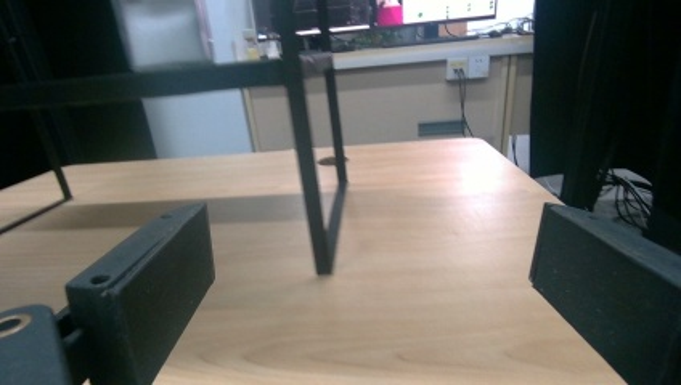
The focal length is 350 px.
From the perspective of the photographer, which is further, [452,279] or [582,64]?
[582,64]

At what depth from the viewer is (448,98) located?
5.150 ft

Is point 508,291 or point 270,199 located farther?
point 270,199

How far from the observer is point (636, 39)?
3.828ft

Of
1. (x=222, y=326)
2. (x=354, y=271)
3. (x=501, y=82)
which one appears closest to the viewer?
(x=222, y=326)

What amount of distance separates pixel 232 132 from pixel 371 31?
2.952 ft

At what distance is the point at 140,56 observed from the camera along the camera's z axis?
9.52 inches

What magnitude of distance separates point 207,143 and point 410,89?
3.313 ft

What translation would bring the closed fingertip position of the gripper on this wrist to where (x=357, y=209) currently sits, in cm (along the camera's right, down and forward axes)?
(1.0, 1.2, 26.6)

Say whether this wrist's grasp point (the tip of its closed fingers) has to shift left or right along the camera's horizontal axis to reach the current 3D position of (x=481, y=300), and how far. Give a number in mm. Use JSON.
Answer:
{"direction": "right", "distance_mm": 84}

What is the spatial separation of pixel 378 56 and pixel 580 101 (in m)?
0.80

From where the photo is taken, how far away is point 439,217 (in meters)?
0.34

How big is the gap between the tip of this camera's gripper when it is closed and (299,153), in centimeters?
13.2

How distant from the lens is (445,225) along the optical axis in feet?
1.08

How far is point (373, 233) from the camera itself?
0.33m

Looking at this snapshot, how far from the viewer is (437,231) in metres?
0.32

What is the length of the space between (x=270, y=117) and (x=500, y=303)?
1585 mm

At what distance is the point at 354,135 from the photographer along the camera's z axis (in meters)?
1.67

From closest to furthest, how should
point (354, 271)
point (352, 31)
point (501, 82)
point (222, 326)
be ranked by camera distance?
1. point (222, 326)
2. point (354, 271)
3. point (501, 82)
4. point (352, 31)

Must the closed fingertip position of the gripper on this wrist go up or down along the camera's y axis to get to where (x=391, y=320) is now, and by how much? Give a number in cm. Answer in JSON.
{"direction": "down", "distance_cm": 7.5}

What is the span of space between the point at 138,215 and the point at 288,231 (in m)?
0.20

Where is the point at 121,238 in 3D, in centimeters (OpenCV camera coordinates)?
(-23.1, 4.9, 36.6)

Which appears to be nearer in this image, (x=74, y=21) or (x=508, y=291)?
(x=508, y=291)

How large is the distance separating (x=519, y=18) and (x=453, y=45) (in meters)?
0.44

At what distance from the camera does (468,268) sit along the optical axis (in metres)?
0.26

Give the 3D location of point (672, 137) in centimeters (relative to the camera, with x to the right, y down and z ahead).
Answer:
(100.0, -16.6, 104.5)

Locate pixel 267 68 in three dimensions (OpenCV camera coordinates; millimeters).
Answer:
(-44, -76, 213)
